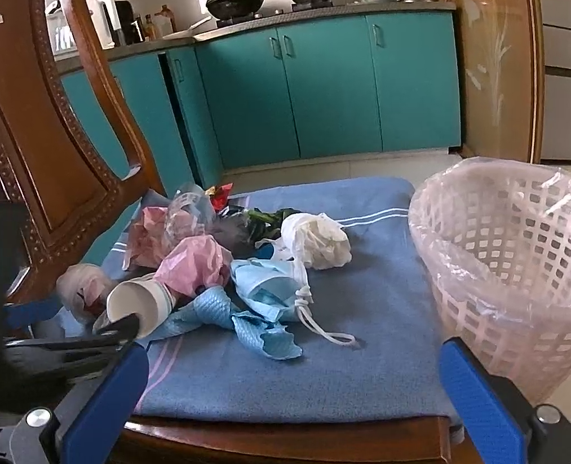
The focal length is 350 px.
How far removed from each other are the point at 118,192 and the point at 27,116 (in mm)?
185

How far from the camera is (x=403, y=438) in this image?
0.189 meters

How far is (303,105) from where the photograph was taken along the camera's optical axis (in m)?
1.614

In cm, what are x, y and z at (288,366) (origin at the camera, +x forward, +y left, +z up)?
(26.0, -0.2, -10.6)

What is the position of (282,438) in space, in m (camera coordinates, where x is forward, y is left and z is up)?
(0.209, 0.003, -0.142)

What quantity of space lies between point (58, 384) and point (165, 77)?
4.613 feet

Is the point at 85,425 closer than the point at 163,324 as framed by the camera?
Yes

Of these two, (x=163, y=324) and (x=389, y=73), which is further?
(x=389, y=73)

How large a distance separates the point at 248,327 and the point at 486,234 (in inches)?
13.76

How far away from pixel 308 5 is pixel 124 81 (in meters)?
1.053

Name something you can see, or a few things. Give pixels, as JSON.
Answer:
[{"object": "clear bag", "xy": [532, 284]}]

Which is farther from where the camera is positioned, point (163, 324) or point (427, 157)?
point (427, 157)

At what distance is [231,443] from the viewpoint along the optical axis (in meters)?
0.214

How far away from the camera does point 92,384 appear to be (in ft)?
0.257

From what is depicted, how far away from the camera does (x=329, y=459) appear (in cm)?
18.9

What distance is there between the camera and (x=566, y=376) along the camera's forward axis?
25.2 cm

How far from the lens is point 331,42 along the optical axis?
1428 millimetres

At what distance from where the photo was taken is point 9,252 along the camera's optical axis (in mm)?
127
